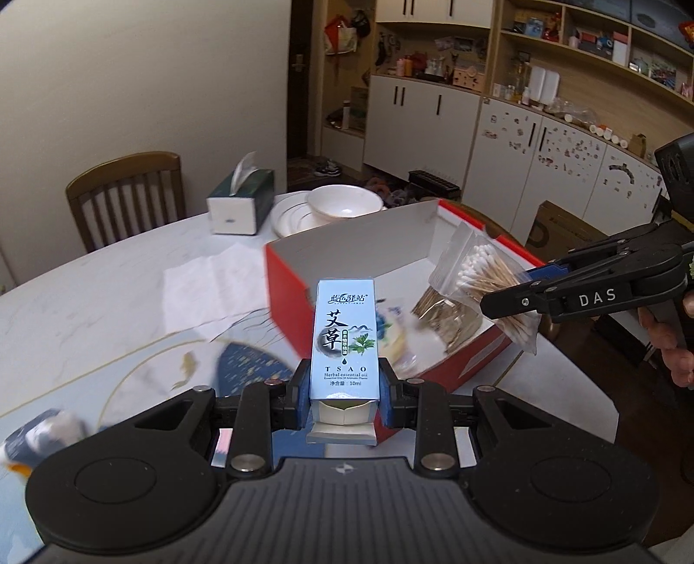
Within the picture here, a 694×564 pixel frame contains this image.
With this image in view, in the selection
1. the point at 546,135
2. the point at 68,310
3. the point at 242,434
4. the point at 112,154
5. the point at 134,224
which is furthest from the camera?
the point at 546,135

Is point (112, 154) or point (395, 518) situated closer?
point (395, 518)

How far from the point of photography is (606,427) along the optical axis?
279 millimetres

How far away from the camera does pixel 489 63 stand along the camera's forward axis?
1.475 metres

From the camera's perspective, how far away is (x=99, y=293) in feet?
1.328

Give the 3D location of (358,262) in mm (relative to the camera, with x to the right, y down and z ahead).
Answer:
(21, -36, 435)

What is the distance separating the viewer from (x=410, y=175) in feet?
6.977

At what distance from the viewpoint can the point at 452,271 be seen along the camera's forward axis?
0.772ft

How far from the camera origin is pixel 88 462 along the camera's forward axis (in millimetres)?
45

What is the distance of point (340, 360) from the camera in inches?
5.45

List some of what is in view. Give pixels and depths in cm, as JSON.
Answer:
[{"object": "upright essential-oil box", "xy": [342, 339], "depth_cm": 14.6}]

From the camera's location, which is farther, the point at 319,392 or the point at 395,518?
the point at 319,392

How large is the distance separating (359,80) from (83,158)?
7.830 feet

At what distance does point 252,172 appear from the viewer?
0.578 metres

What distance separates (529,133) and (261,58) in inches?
57.37

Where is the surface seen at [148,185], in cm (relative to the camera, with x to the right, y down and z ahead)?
(-70.4, -37.4, 98.2)

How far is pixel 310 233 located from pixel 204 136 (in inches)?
39.20

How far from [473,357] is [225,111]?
1.211m
